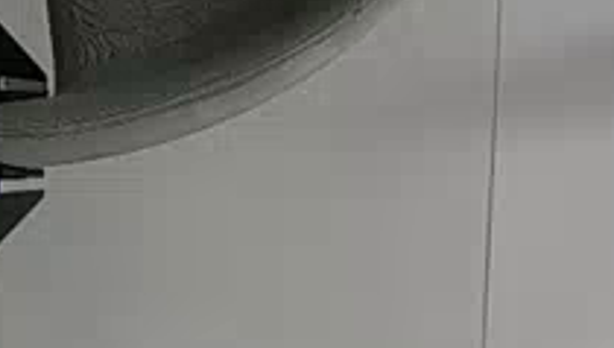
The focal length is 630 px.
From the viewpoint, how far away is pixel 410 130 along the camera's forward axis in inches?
18.12

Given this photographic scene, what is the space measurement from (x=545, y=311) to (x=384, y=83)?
0.203 m

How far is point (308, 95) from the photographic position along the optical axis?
460 millimetres

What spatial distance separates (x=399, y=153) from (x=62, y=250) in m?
0.259

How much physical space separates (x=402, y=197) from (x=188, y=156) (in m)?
0.159

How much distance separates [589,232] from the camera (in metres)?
0.462

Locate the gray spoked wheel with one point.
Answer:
(261,65)

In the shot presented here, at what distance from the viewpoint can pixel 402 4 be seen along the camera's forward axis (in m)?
0.454

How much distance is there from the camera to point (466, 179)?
46.2 cm

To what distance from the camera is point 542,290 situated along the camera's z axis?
1.527 feet

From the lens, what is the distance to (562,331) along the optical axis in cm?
46.7

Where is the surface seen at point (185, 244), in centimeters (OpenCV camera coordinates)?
(-9.0, 5.1, 47.0)

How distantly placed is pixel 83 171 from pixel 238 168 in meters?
0.115

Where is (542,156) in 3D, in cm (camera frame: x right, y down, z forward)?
(17.0, -1.3, 45.9)

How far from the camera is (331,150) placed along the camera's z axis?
46.3cm
